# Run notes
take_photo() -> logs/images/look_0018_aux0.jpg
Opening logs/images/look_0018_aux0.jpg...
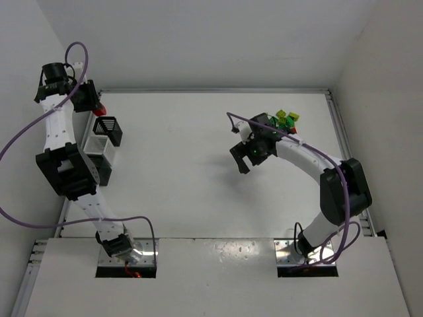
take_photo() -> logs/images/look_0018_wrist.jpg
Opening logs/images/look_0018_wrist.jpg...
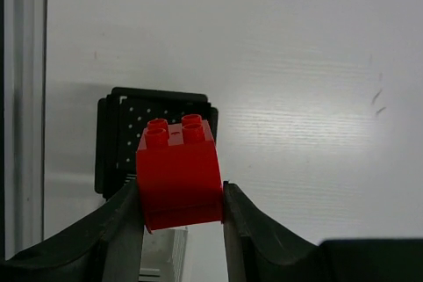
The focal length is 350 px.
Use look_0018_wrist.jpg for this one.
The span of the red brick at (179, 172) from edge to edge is 33 mm.
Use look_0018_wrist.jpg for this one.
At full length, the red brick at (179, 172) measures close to 47 mm.
